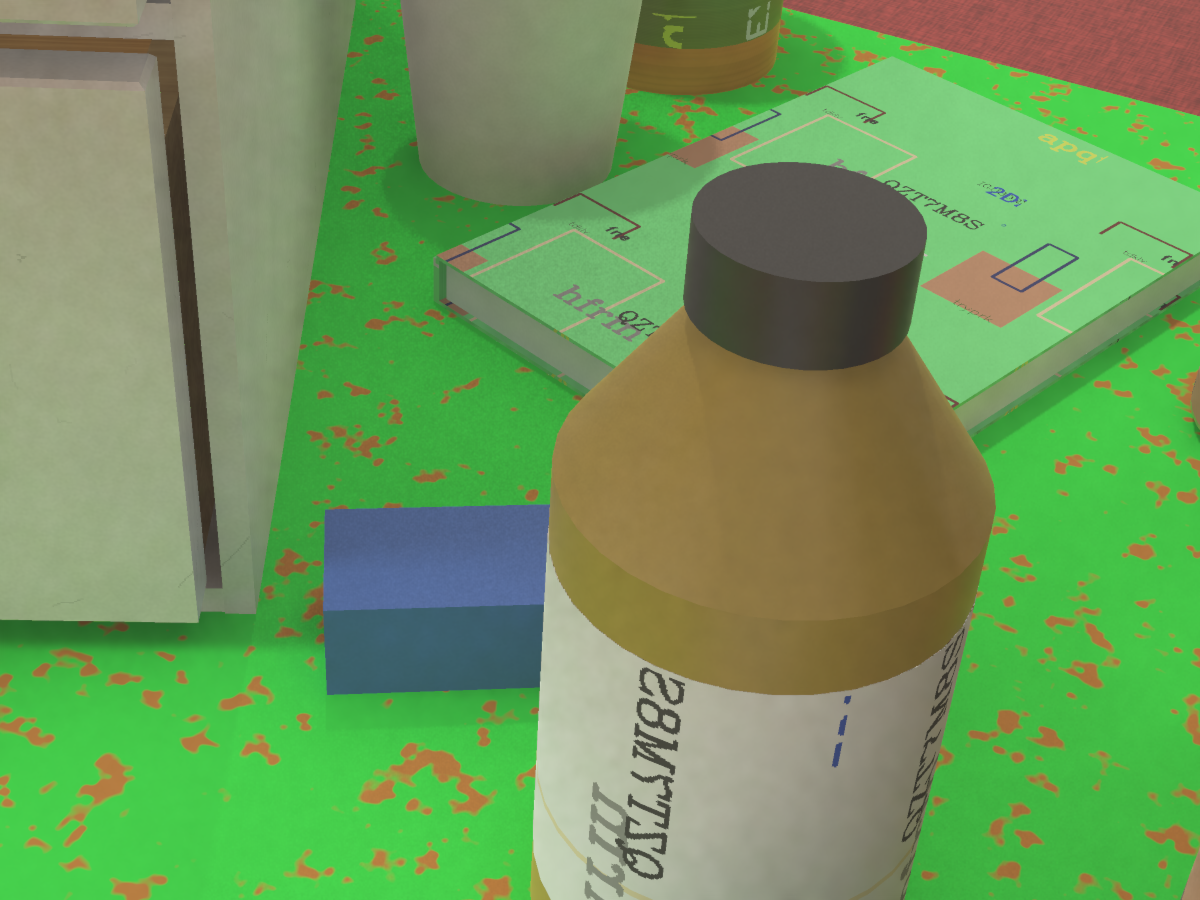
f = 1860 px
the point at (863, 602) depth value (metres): 0.238
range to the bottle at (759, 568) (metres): 0.236
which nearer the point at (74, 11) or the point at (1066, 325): point at (74, 11)
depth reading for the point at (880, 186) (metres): 0.245
